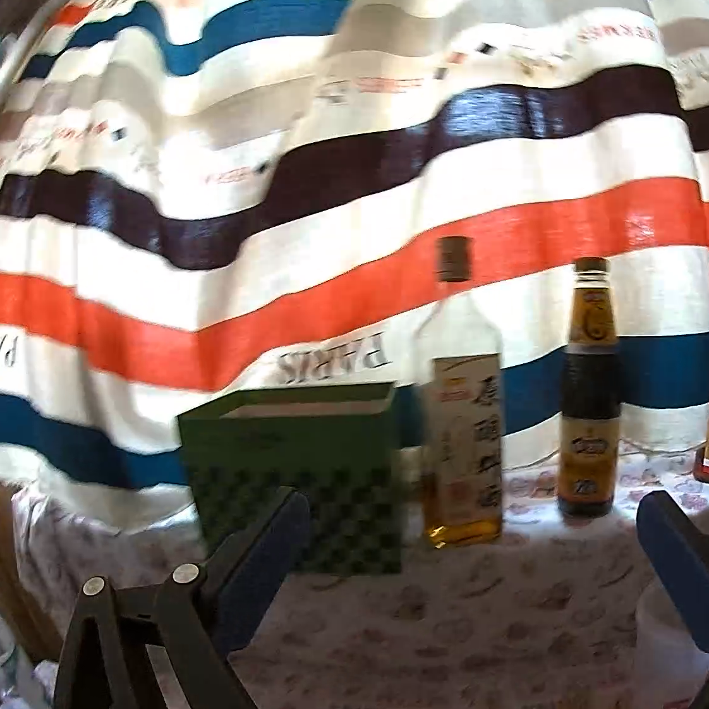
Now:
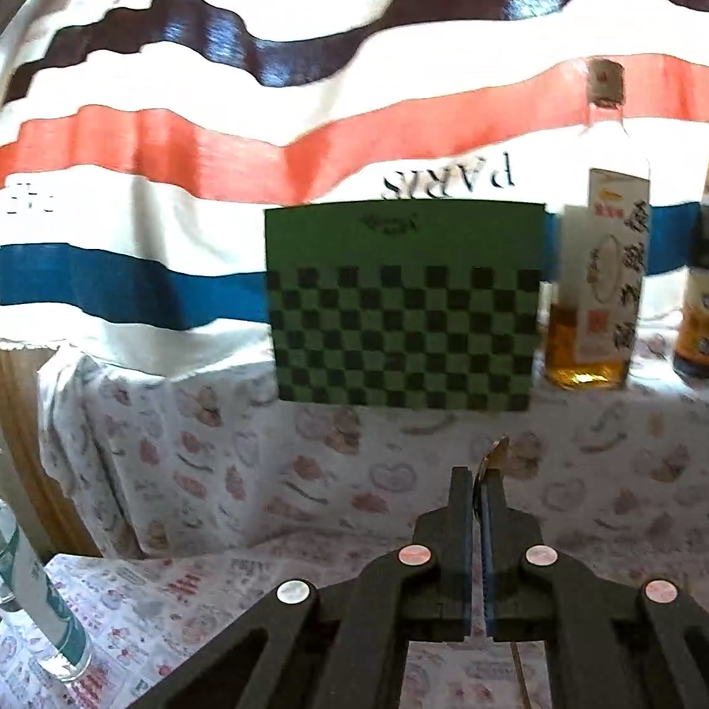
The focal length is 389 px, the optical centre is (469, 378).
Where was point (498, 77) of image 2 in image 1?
[367, 256]
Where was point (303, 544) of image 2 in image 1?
[248, 668]
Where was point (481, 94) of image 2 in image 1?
[354, 274]
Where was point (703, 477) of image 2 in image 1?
[593, 601]
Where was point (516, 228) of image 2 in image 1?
[362, 435]
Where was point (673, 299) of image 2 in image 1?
[552, 443]
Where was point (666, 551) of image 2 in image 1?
[570, 665]
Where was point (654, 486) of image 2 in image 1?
[544, 614]
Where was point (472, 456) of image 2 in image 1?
[365, 606]
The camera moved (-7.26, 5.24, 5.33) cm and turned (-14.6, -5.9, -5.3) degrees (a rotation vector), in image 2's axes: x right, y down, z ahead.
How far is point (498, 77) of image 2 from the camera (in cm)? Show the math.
Same point in image 1: (367, 256)
Lens distortion: too large to triangulate
Depth ≈ 26.1 cm
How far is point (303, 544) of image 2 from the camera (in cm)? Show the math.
Same point in image 1: (248, 668)
Lens distortion: too large to triangulate
Depth ≈ 30.3 cm
